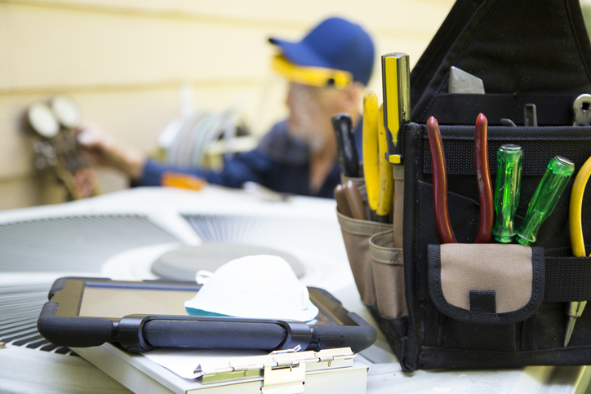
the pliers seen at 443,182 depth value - 65.9 cm
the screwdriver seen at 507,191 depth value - 64.9 cm
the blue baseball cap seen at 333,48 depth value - 164.7 cm
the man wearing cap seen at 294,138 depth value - 171.9 cm
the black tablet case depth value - 61.0 cm
